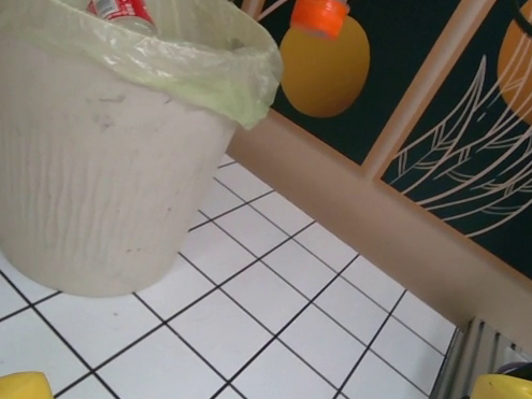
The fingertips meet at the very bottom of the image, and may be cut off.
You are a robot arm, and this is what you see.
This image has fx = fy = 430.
Quick one: fingertip distance to the bin near (x=97, y=185)? No need to be exact. 319 millimetres.
